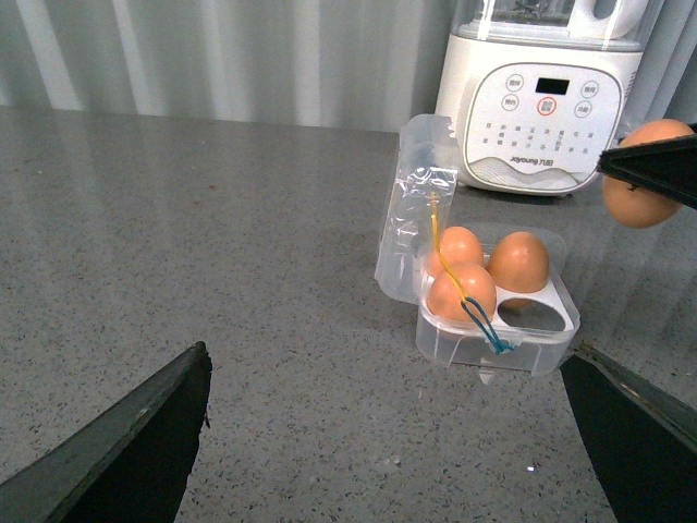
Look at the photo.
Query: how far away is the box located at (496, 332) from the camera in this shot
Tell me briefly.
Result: It's about 26.9 centimeters away.
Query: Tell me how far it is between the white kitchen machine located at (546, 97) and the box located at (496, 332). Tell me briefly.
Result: It's about 30.8 centimeters.
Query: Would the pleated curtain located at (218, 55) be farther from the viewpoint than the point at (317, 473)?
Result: yes
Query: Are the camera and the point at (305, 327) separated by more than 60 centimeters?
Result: no
